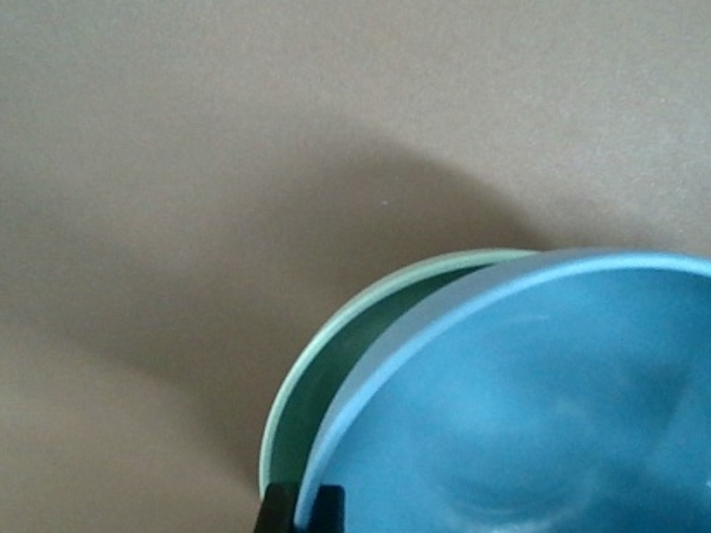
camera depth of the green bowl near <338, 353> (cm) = 18.7
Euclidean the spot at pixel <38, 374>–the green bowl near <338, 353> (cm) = 11.4
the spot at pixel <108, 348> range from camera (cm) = 22.7
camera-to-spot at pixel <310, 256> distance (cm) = 22.2
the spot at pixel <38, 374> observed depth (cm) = 22.9
